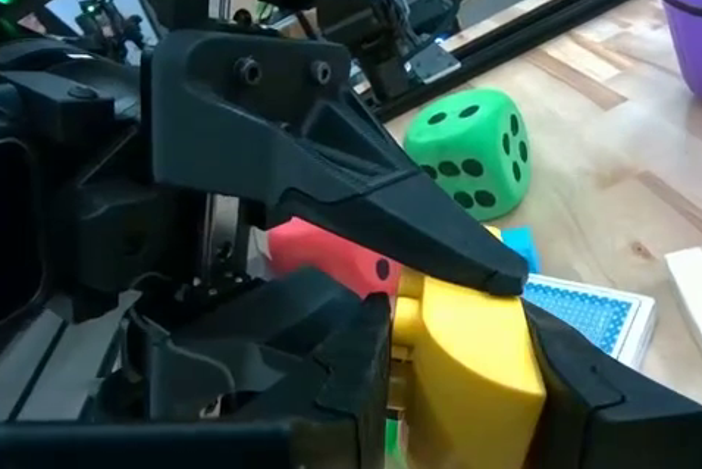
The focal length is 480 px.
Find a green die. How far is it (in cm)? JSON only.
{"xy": [469, 152], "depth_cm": 33.7}
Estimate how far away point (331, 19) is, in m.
0.507
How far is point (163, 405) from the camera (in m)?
0.119
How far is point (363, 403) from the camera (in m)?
0.064
